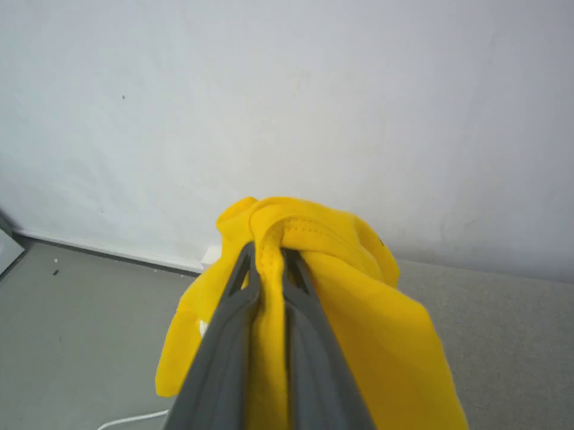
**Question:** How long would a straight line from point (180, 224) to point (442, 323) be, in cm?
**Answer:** 57.6 cm

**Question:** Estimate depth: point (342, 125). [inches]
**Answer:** 15.5 in

